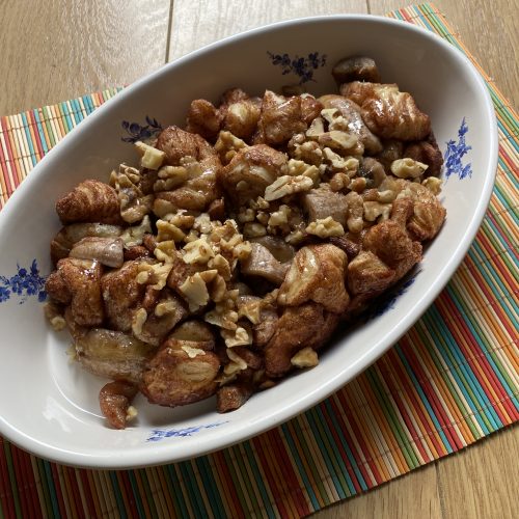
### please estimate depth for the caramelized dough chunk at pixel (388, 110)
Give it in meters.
About 0.506 m from the camera.

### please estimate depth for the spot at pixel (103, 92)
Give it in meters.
About 0.602 m from the camera.

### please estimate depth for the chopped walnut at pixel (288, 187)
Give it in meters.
About 0.477 m from the camera.

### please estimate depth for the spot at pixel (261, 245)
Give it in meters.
About 0.480 m from the camera.

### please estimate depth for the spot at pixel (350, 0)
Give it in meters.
About 0.642 m from the camera.

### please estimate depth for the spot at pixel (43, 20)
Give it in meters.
About 0.643 m from the camera.

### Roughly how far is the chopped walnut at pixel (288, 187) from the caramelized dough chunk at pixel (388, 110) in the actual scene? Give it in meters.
I'd say 0.078 m.

